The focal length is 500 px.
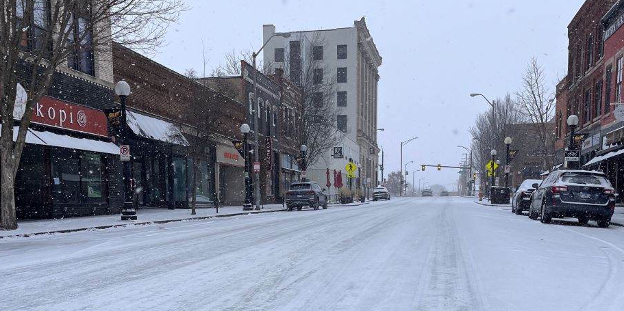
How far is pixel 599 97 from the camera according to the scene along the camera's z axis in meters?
32.8

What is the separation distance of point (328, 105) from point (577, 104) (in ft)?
67.9

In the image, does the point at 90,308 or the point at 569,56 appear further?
the point at 569,56

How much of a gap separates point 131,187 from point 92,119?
4.63 metres

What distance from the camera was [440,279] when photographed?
5796 mm

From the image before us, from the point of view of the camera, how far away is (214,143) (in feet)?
90.8

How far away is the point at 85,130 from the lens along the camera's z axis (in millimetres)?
20532

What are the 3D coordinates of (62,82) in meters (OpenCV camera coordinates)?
(-9.63, -2.83, 19.44)

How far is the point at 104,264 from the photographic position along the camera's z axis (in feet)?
22.5

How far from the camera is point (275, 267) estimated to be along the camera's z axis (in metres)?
6.48

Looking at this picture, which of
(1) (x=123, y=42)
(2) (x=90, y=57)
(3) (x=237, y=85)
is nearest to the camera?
(1) (x=123, y=42)

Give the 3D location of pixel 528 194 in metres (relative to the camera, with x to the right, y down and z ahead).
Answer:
(9.85, 1.78, 23.04)

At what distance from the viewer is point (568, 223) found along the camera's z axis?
54.8 ft

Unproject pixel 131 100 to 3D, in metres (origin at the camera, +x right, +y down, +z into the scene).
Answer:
(-8.50, -2.60, 23.67)

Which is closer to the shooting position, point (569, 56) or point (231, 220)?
point (231, 220)

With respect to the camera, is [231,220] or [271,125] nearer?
[231,220]

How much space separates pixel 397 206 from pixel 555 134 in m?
26.5

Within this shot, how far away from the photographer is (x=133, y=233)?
12696 mm

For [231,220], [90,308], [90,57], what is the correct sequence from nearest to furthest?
[90,308], [231,220], [90,57]

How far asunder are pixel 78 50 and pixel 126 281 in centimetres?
1084

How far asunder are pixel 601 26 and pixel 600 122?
6.42 meters

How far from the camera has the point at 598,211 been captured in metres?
14.9

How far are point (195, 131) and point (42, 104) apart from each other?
7821 millimetres
